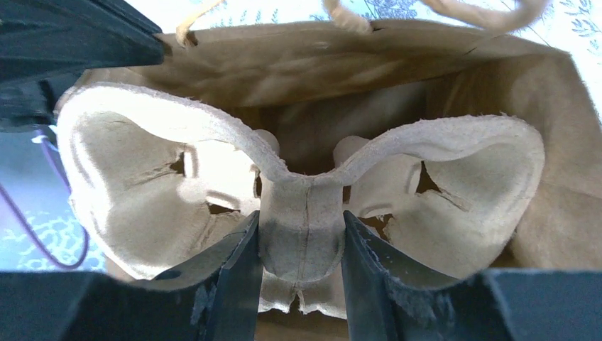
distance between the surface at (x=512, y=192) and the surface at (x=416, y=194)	4.3 cm
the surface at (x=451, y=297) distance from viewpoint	3.8 cm
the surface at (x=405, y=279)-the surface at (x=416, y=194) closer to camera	the surface at (x=405, y=279)
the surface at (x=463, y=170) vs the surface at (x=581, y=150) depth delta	2.6 cm
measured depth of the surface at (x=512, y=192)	12.8 cm
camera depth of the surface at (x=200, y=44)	12.3 cm
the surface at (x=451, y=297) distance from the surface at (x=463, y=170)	11.9 cm
